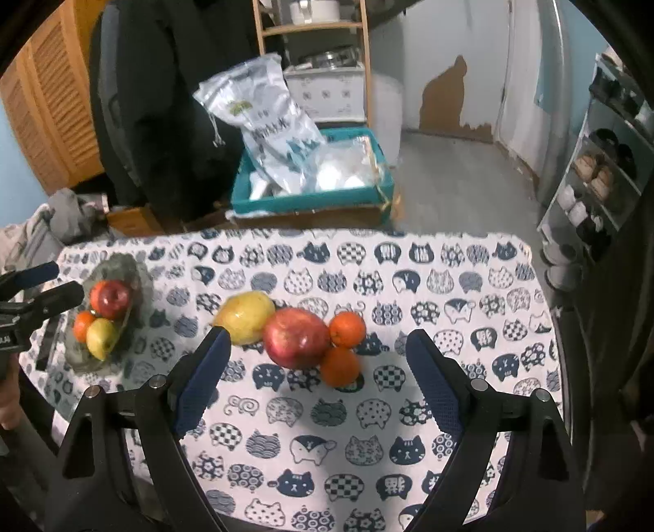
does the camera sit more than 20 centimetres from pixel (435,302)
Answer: yes
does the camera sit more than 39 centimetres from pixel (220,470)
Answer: no
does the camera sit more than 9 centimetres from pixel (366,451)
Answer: yes
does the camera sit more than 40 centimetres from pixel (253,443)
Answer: no
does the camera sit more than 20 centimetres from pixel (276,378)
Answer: yes
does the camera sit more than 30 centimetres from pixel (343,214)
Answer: yes
